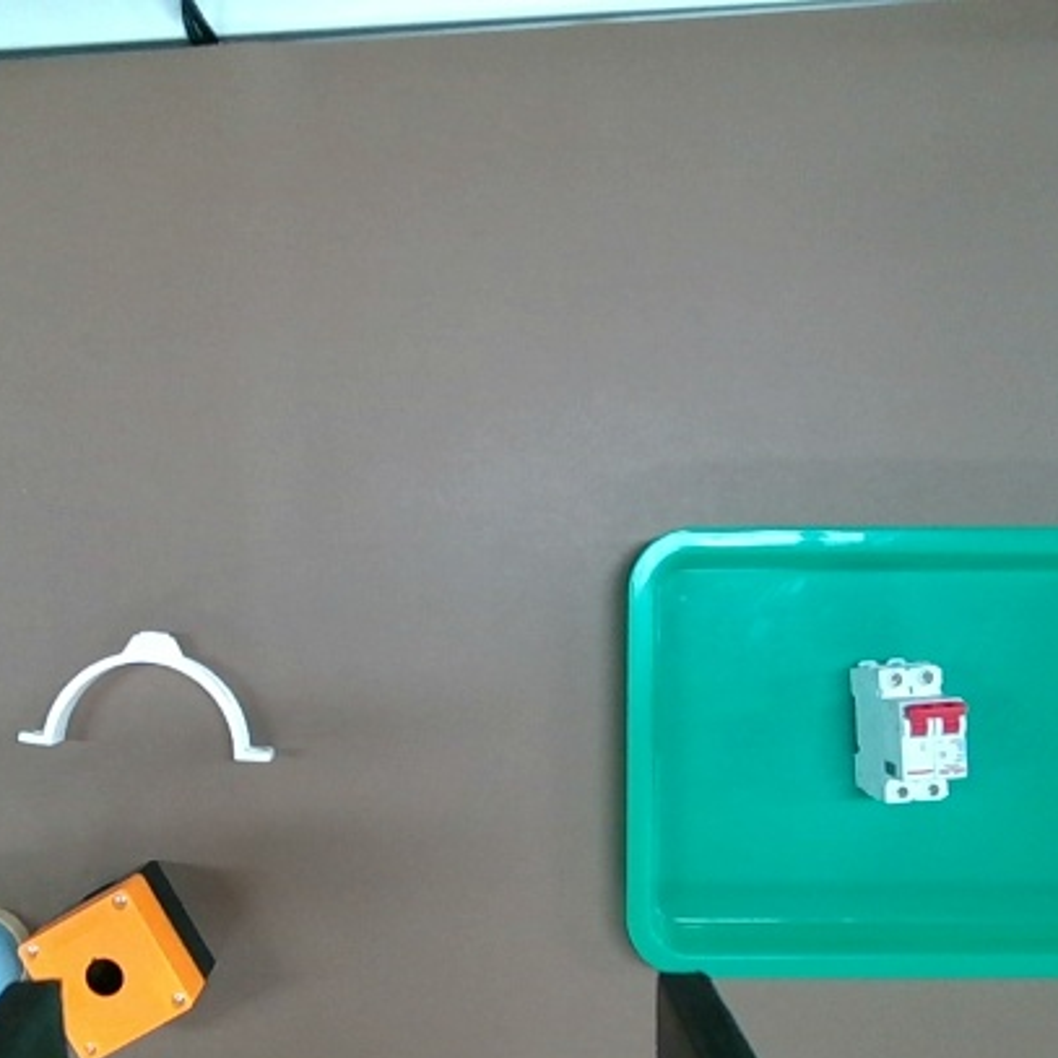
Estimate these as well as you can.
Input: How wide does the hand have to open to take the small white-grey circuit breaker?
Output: 2.3 inches.
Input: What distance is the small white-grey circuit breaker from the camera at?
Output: 21.3 inches.
